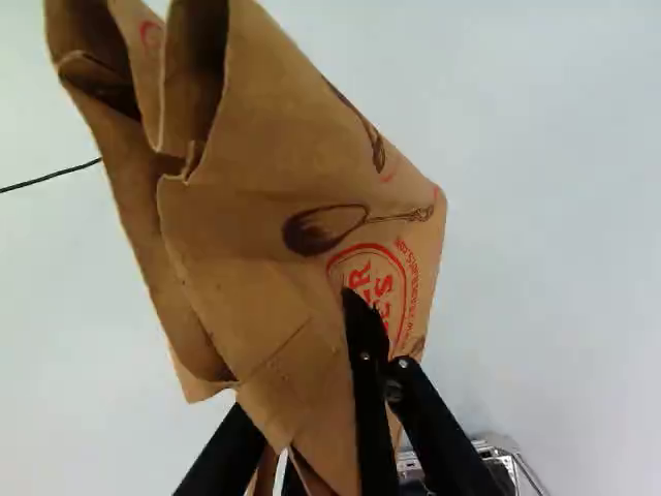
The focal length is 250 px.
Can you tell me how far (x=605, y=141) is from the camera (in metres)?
0.63

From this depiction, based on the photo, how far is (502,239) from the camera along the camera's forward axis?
0.66 meters

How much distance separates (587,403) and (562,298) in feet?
1.01

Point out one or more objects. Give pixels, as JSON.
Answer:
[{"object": "bag", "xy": [259, 221]}]

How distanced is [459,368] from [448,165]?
562 millimetres

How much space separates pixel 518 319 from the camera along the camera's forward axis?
66.4 centimetres

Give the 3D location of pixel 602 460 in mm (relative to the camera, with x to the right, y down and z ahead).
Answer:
(759, 582, 659)

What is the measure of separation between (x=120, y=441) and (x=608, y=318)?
1.54 meters

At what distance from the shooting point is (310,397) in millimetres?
106

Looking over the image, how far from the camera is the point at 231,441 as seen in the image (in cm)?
8.8

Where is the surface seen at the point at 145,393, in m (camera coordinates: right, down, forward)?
(-0.631, 0.442, 0.790)

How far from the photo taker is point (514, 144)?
64.9cm

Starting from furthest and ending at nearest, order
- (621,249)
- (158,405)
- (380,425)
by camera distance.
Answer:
1. (158,405)
2. (621,249)
3. (380,425)

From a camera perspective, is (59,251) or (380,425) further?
(59,251)

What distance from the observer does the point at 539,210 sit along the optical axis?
2.133 ft

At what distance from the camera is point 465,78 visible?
654mm

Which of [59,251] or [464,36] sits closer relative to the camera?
[464,36]

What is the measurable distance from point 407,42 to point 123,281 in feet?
3.62
